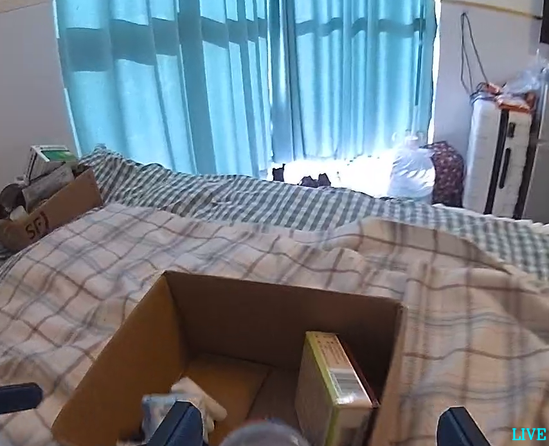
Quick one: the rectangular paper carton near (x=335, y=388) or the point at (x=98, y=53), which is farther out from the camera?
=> The point at (x=98, y=53)
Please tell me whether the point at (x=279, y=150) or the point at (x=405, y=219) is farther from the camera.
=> The point at (x=279, y=150)
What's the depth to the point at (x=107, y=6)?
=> 42.0 inches
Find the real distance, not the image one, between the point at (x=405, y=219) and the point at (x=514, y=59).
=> 72.9 inches
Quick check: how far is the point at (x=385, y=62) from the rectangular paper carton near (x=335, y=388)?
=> 91.5 inches
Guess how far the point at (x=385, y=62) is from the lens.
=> 86.3 inches
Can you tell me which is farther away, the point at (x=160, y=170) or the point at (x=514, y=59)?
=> The point at (x=514, y=59)
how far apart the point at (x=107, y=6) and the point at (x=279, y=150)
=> 64.1 inches
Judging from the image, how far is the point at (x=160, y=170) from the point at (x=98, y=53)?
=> 23.2 inches
